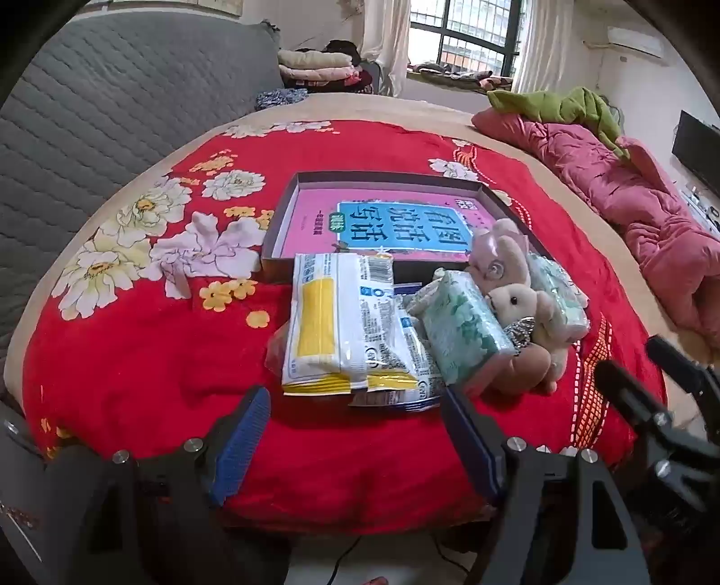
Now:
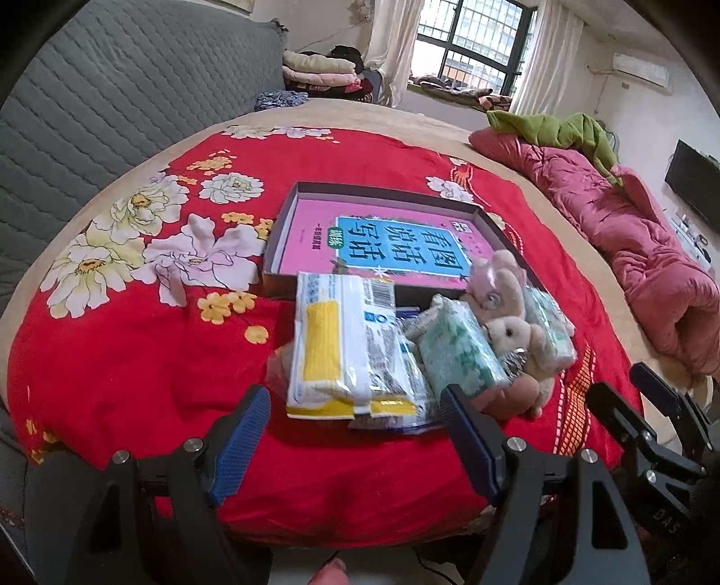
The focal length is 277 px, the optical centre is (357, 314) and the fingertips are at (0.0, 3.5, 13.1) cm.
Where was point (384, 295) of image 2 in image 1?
[382, 270]
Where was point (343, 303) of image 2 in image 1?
[338, 280]
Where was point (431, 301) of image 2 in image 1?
[433, 275]
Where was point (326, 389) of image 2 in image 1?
[321, 364]
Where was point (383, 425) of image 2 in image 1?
[385, 403]
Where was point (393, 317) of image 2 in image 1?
[391, 291]
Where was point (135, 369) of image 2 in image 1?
[143, 362]
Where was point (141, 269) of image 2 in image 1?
[148, 268]
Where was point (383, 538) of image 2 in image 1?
[391, 524]
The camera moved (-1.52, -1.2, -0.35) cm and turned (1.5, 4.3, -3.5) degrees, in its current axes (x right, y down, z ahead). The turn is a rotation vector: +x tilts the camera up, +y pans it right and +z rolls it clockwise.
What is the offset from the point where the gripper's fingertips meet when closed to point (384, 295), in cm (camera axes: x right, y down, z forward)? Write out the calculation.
Same point in image 1: (382, 270)
Lens distortion: small
With the camera's turn undone = (382, 270) rotated by (-1.5, -4.3, 3.5) degrees = (363, 279)
Disparity in x = 363 - 384 = -21 px
Pixels from centre = 363 - 357 = 6 px
Depth = (focal length × move right - pixels from centre × move ahead) / disparity = (277 × (-1.52) - 6 × (-0.35)) / (-21) = (-421.04 - (-2.1)) / (-21) = -418.94 / (-21) = 19.9 cm
Right of the camera = (x - centre x) × depth / focal length = (384 - 357) × 19.9 / 277 = 1.9 cm
Down from the camera = (y - centre y) × depth / focal length = (295 - 314) × 19.9 / 277 = -1.4 cm
Offset = (right, down, depth) - fingertips = (1.9, -1.4, 19.9) - (0.0, 3.5, 13.1) = (1.9, -4.9, 6.8) cm
Would closing now pinch that exact spot? no
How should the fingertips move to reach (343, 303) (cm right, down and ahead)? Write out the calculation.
Same point in image 1: (338, 280)
Lens distortion: small
With the camera's turn undone = (338, 280) rotated by (-1.5, -4.3, 3.5) degrees = (319, 285)
Disparity in x = 319 - 343 = -24 px
Pixels from centre = 319 - 357 = -38 px
Depth = (focal length × move right - pixels from centre × move ahead) / disparity = (277 × (-1.52) - (-38) × (-0.35)) / (-24) = (-421.04 - 13.3) / (-24) = -434.34 / (-24) = 18.1 cm
Right of the camera = (x - centre x) × depth / focal length = (343 - 357) × 18.1 / 277 = -0.9 cm
Down from the camera = (y - centre y) × depth / focal length = (303 - 314) × 18.1 / 277 = -0.7 cm
Offset = (right, down, depth) - fingertips = (-0.9, -0.7, 18.1) - (0.0, 3.5, 13.1) = (-0.9, -4.2, 5.0) cm
Would closing now pinch that exact spot? no
